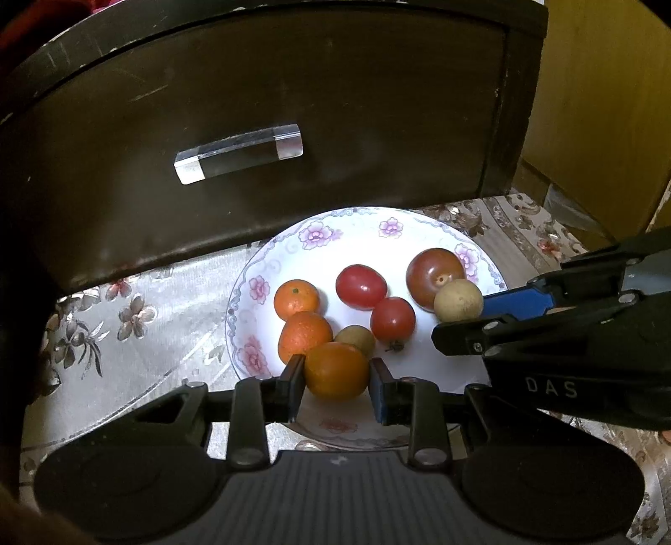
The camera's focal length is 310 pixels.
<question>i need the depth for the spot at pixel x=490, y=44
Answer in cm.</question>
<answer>Somewhere near 17.0 centimeters.</answer>
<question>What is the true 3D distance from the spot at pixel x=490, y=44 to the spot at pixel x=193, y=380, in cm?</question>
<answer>Roughly 34.1 centimeters.</answer>
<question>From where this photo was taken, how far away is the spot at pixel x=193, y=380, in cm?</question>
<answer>Looks like 19.0 centimeters.</answer>
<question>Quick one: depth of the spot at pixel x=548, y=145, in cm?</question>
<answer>The depth is 61.2 centimeters.</answer>
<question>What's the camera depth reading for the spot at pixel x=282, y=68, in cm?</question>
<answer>Depth: 16.5 centimeters.</answer>
